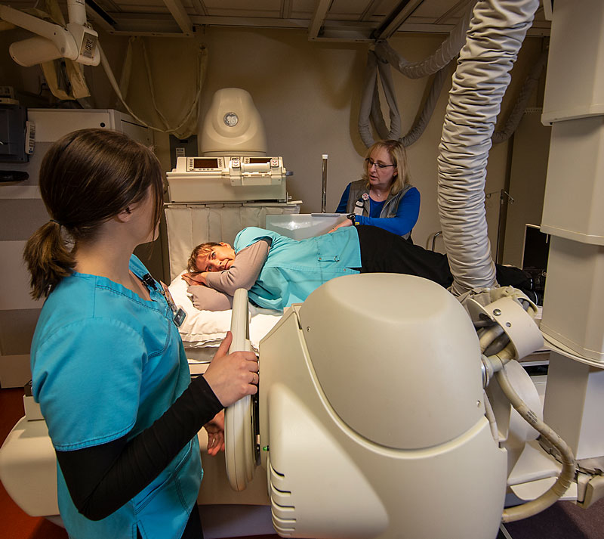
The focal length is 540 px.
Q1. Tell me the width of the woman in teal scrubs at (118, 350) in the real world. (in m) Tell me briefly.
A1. Around 0.405 m across.

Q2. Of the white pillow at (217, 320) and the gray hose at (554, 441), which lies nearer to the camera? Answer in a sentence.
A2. I'd say the gray hose.

